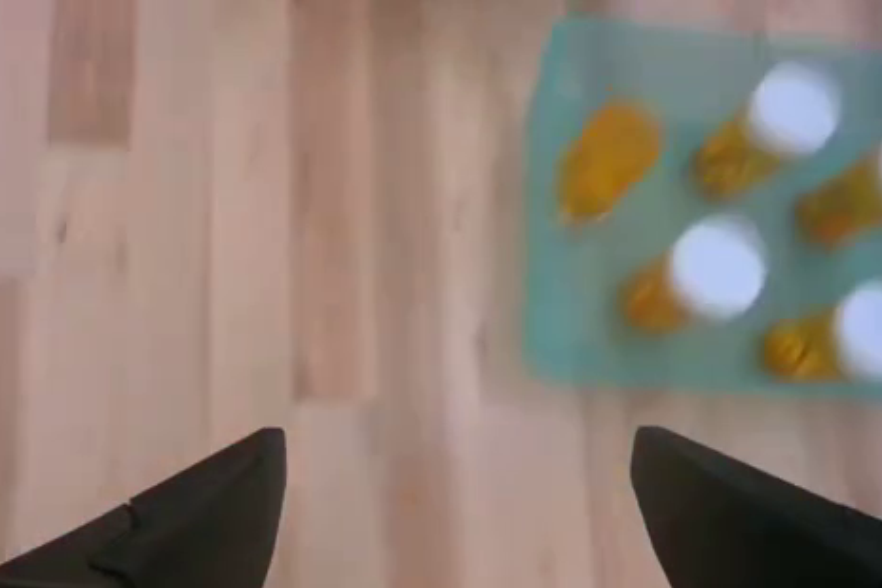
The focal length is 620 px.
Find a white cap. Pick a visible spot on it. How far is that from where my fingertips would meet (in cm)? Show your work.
Where the fingertips would meet: pixel (460, 450), depth: about 10.9 cm
White cap: pixel (717, 266), depth: about 29.7 cm
Ahead = object depth - fingertip depth = 29.7 - 10.9 = 18.8 cm
Right of the fingertips: about 14.2 cm
Down from the fingertips: about -5.6 cm
Straight-line distance = sqrt(ahead^2 + right^2 + down^2) = sqrt(18.8^2 + 14.2^2 + (-5.6)^2) = 24.2 cm
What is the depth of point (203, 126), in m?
0.351
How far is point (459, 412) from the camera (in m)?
0.335
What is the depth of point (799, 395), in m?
0.359
